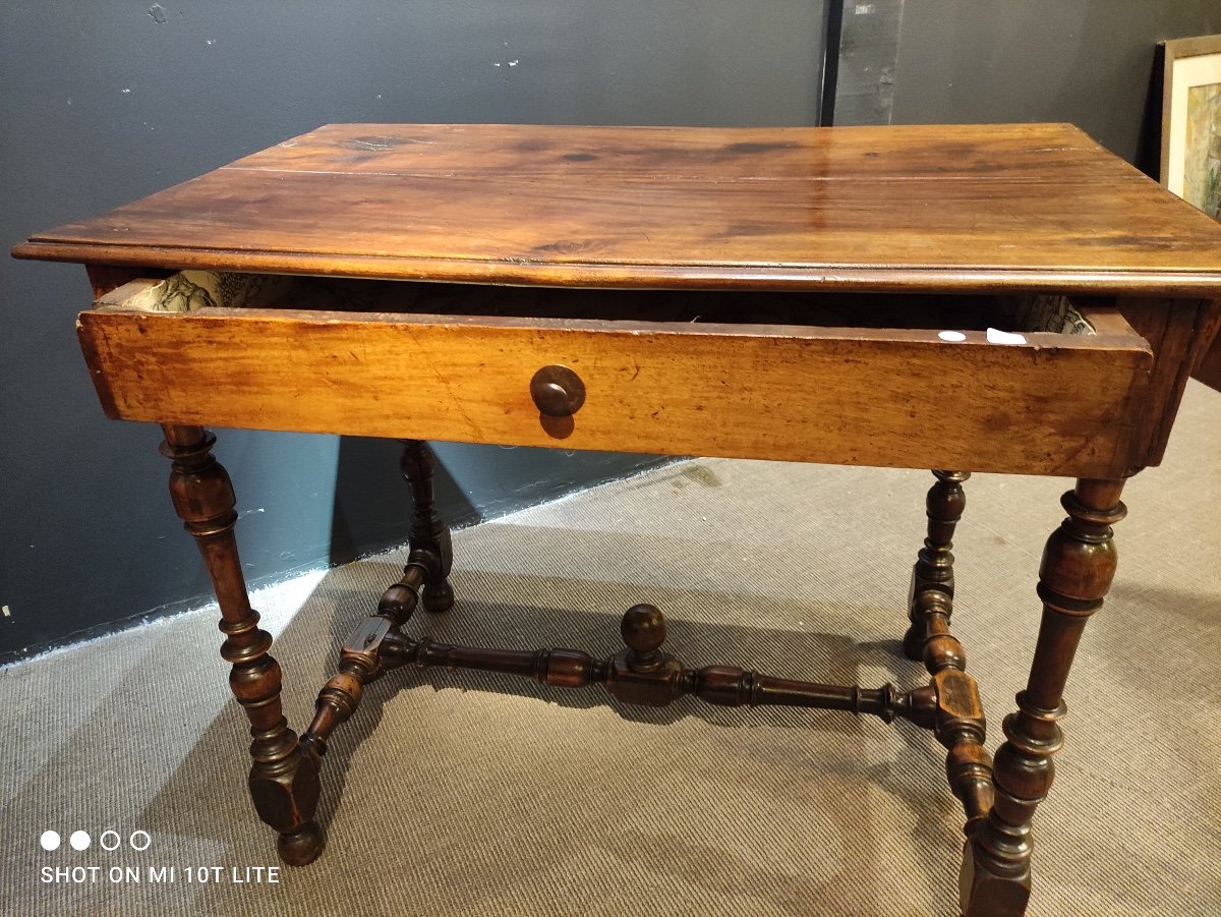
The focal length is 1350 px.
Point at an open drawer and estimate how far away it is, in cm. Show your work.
Position in the image: (635, 367)
Edge pixels: (85, 346), (1141, 390)
Span in pixels = sqrt((1141 - 85)**2 + (390 - 346)**2) = 1057 px
Actual span ~ 81.0 cm
Depth = focal length * actual span / span in pixels = 1350 * 81.0 / 1057 = 103.5 cm
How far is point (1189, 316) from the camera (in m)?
0.990
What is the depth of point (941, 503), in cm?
148.8
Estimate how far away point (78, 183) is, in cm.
148.5
